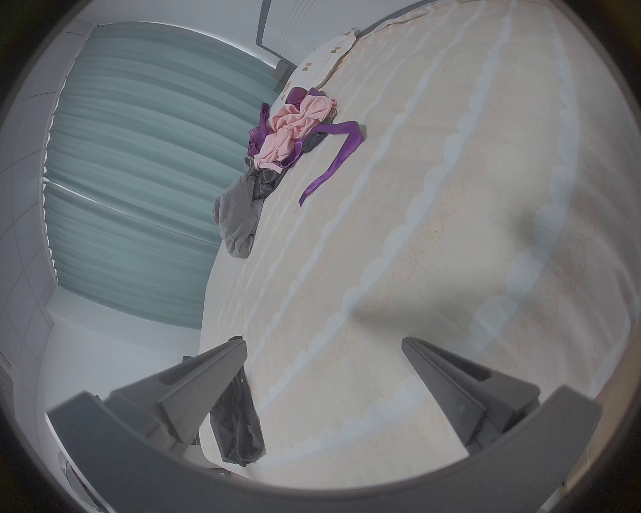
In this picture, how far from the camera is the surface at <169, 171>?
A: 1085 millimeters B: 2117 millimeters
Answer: A: 1085 millimeters
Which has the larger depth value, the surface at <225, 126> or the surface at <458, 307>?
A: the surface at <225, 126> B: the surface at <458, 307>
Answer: A: the surface at <225, 126>
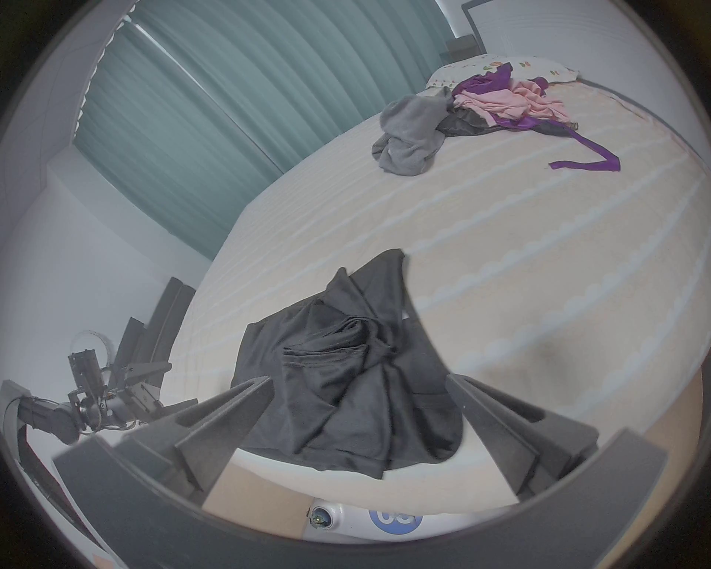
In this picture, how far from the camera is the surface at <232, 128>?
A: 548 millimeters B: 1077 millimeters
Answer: B: 1077 millimeters
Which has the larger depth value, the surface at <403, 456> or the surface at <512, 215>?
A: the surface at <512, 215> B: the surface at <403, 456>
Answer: A: the surface at <512, 215>
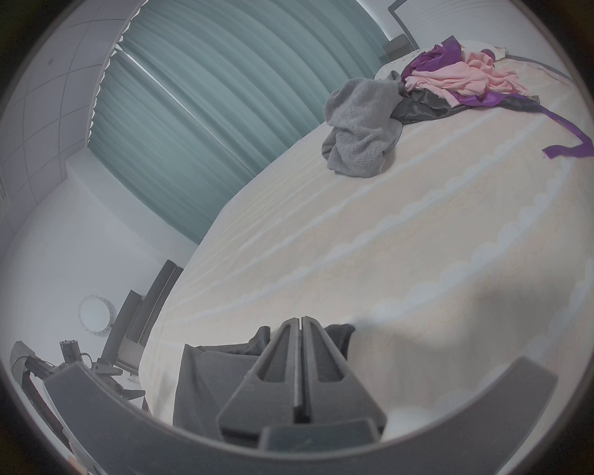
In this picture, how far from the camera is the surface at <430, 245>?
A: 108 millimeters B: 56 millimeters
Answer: A: 108 millimeters
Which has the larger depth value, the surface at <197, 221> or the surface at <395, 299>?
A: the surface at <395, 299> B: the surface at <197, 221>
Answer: B: the surface at <197, 221>
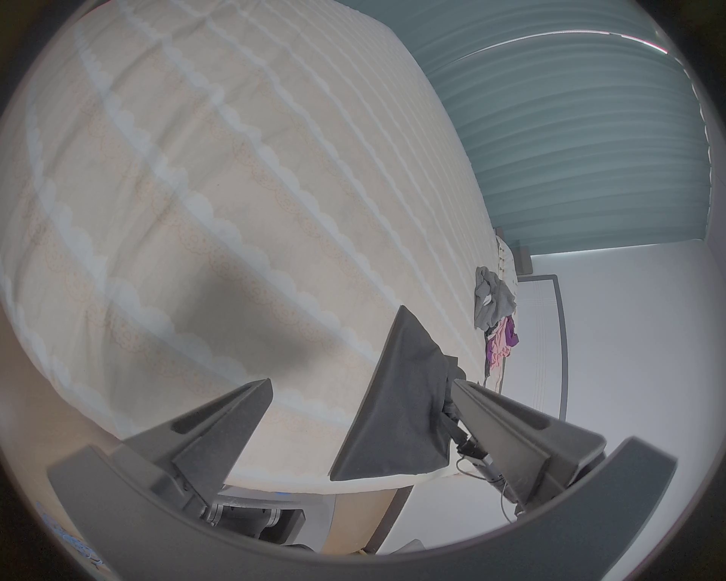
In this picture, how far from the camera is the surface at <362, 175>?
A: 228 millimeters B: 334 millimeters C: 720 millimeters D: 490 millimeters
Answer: A: 228 millimeters
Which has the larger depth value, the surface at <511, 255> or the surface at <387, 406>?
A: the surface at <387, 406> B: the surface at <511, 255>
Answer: B: the surface at <511, 255>
